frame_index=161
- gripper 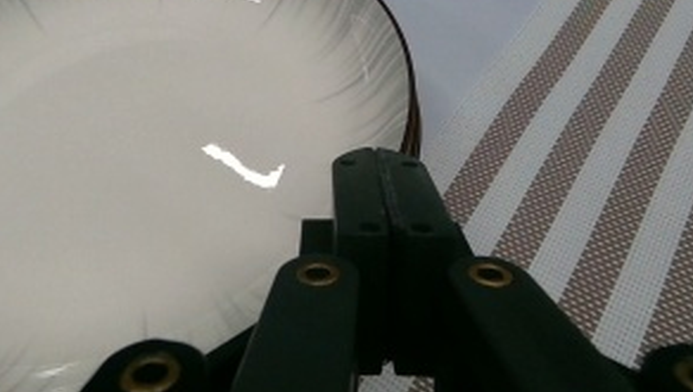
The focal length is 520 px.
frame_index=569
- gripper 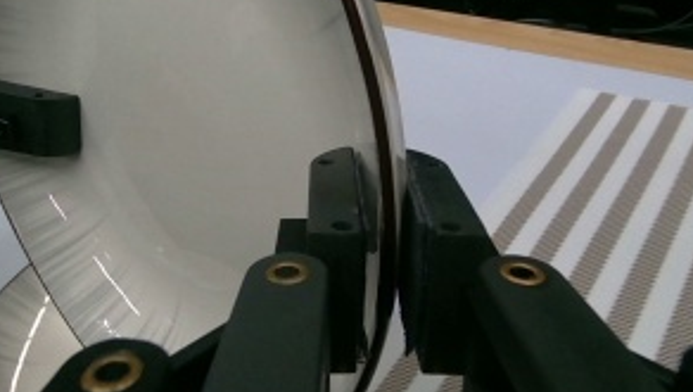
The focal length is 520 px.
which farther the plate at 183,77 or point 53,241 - Point 53,241
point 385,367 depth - 23.9 cm
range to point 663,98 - 36.5 cm
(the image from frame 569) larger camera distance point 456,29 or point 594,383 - Point 456,29
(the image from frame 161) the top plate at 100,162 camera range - 17.3 cm
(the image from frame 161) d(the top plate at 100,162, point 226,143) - 4.3 cm
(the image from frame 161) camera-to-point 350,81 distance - 17.2 cm
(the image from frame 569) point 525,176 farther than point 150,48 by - 16.5 cm
